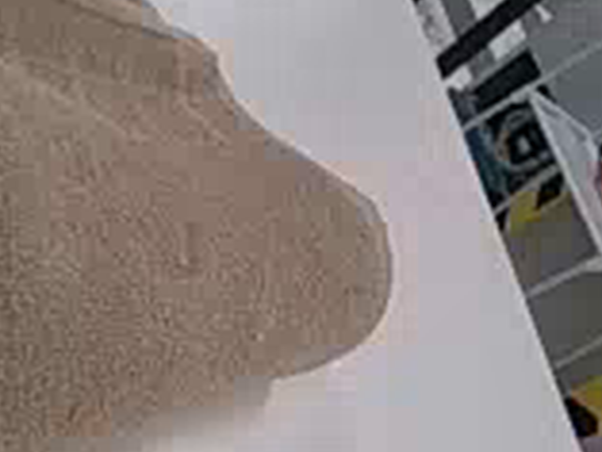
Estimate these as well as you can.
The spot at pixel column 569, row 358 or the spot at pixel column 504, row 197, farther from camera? the spot at pixel column 504, row 197
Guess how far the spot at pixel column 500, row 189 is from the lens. about 8.9 ft
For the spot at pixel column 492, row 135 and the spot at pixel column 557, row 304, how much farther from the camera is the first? about 1.5 ft
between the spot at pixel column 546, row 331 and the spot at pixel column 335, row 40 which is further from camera the spot at pixel column 546, row 331
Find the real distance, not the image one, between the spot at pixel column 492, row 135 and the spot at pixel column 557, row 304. about 2.2 ft
